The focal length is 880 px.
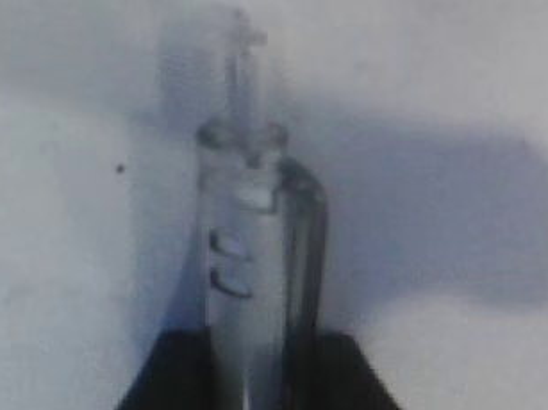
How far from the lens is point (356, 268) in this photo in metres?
0.108

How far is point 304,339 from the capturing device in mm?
106

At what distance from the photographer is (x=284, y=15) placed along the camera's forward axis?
9.4 cm

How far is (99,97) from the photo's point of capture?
0.097 meters

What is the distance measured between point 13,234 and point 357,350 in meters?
0.045

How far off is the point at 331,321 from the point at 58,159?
39 mm

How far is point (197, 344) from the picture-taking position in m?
0.112

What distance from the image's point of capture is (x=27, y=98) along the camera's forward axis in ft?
0.317

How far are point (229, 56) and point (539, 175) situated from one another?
0.039 metres

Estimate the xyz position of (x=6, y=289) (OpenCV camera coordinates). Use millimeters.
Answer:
(-33, 10, 106)

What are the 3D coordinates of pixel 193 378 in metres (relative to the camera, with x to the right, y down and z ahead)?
(-0.009, 0.020, 0.104)

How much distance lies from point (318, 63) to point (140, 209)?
2.7 cm

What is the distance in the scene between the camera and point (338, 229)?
4.13 inches

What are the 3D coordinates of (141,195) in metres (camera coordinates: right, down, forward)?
(-0.015, -0.001, 0.102)

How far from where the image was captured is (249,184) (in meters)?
0.096

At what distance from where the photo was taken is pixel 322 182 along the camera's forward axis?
0.102m

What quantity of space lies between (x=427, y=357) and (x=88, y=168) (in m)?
0.049
